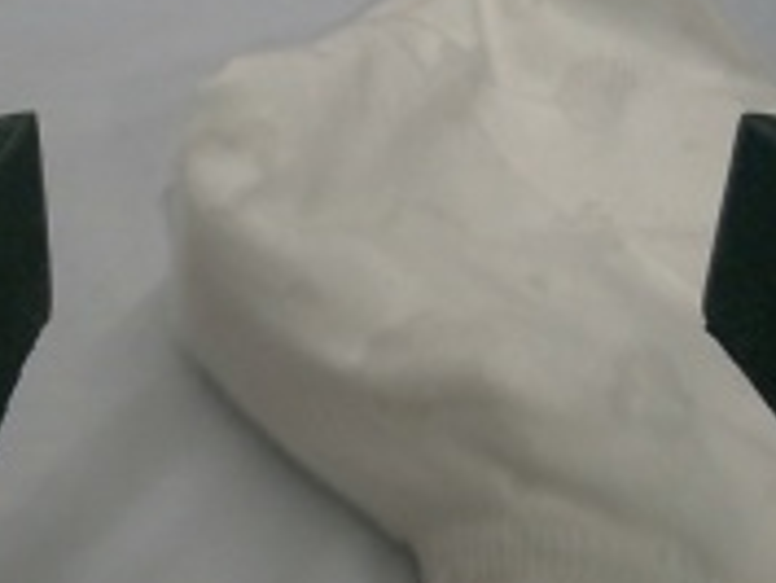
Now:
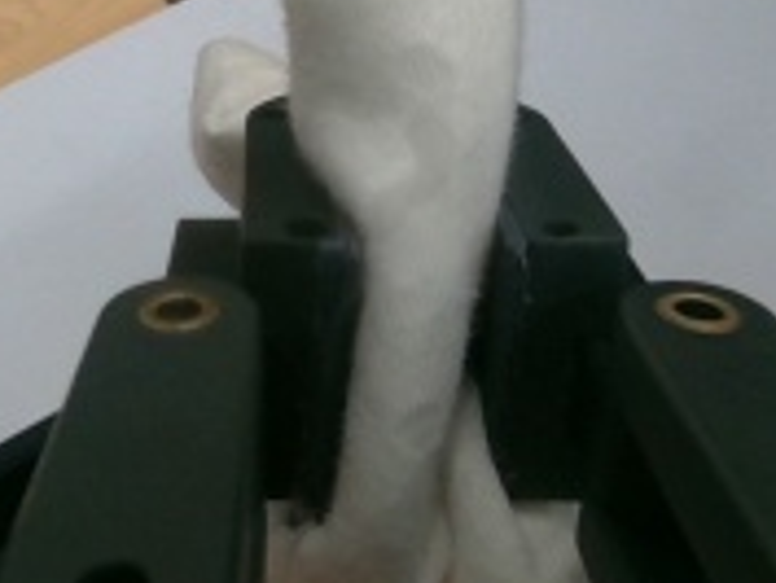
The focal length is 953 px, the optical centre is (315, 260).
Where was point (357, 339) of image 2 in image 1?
moved
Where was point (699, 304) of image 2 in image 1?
on the gripper
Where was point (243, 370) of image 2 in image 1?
on the gripper
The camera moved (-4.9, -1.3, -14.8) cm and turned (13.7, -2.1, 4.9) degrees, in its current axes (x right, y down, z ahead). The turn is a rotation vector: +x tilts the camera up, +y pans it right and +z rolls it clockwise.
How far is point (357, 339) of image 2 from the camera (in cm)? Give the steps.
Match in image 1: it moved, so can't triangulate
Depth ≈ 9.2 cm
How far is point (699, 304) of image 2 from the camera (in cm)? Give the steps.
Match in image 1: it moves with the camera, so can't triangulate
Depth ≈ 8.3 cm
